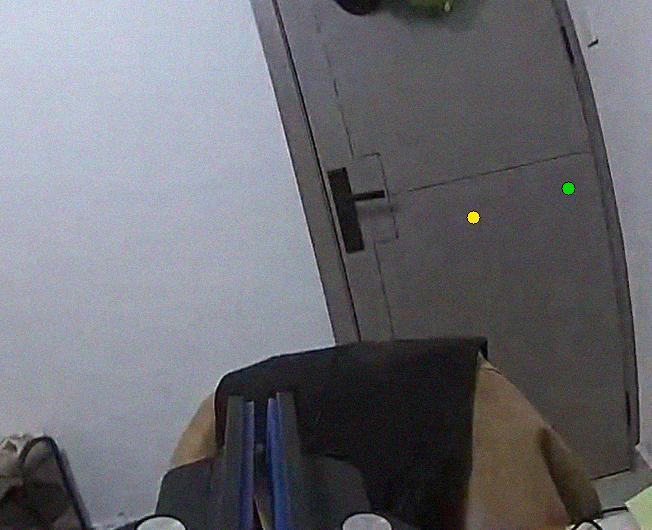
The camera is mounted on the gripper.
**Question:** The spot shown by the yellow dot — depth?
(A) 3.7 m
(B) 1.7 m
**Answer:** B

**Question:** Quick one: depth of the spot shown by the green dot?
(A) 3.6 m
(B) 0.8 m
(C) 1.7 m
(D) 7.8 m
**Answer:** C

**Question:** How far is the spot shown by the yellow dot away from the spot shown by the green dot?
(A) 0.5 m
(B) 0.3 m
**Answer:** B

